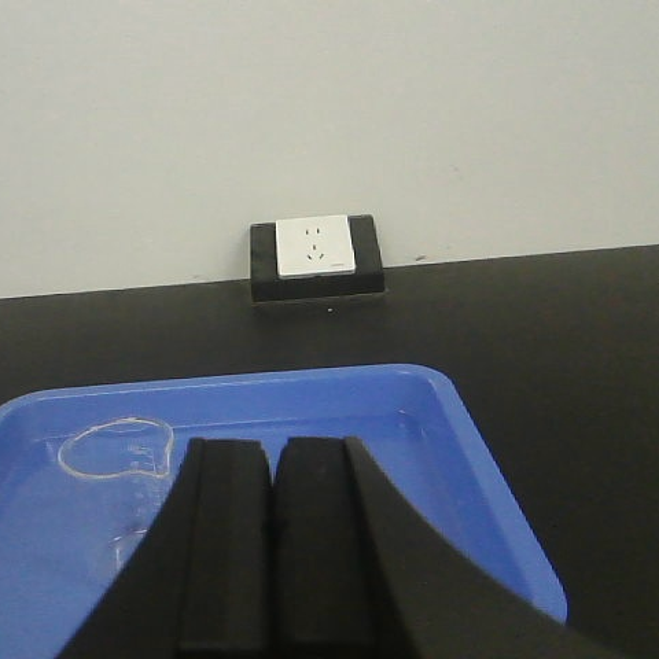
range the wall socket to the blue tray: 30.6 cm.
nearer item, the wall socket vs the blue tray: The blue tray.
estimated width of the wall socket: 8.6 cm.
